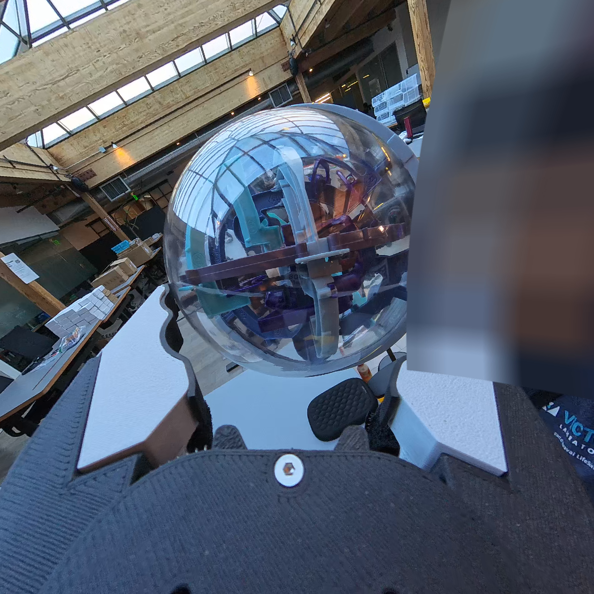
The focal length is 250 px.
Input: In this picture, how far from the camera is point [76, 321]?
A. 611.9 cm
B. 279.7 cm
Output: B
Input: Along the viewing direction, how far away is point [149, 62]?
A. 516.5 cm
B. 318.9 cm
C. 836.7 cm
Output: B
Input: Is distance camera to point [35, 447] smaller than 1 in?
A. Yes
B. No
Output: B
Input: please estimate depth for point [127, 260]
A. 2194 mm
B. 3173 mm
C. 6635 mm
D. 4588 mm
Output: D
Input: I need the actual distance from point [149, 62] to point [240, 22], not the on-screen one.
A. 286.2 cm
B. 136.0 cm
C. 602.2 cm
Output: B
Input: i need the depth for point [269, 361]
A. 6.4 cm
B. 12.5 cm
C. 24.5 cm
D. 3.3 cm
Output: B
